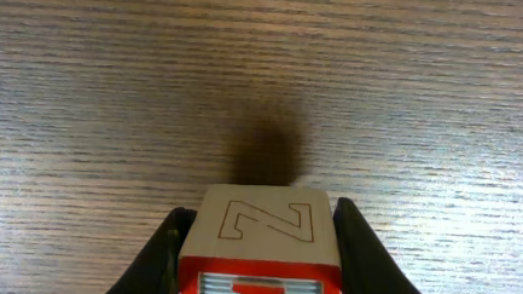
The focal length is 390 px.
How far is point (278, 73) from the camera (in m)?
0.101
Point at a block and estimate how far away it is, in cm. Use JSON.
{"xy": [259, 253], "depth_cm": 7.5}
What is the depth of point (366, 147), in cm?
10.8
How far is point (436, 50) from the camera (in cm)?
10.0
